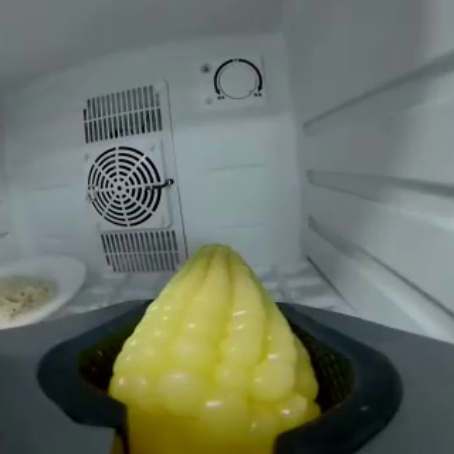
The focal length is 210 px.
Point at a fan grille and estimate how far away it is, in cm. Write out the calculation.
Pixel: (124, 179)
Edge pixels: (125, 146), (125, 226)
Apparent size = 226 - 146 = 80 px
Physical size: about 8.0 cm
Distance = focal length * physical size / apparent size = 210 * 8.0 / 80 = 21.0 cm
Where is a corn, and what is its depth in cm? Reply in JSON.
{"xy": [212, 373], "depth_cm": 5.9}
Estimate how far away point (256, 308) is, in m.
0.086
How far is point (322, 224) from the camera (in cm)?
15.2
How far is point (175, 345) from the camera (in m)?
0.067
